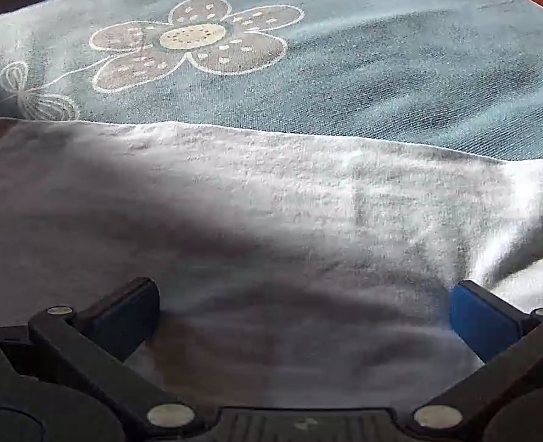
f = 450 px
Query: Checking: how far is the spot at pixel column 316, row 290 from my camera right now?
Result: 149 mm
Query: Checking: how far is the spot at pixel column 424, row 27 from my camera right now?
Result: 288 mm
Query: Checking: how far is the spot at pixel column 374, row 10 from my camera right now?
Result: 310 mm
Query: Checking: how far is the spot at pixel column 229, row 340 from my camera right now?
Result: 139 mm
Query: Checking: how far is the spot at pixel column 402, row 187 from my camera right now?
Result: 181 mm
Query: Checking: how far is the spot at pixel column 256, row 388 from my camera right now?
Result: 127 mm
